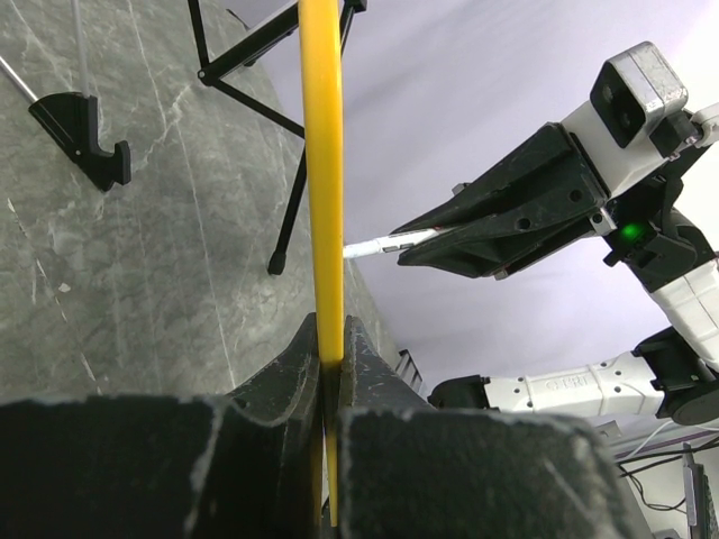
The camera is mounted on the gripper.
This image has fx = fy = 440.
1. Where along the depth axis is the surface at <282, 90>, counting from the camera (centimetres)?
~86.6 cm
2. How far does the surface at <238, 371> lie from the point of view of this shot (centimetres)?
~38.6 cm
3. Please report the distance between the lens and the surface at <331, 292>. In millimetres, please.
~88 mm
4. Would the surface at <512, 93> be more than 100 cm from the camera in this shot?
no
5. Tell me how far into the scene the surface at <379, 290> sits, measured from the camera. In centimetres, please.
~86.5 cm
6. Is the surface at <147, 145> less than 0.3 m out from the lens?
no
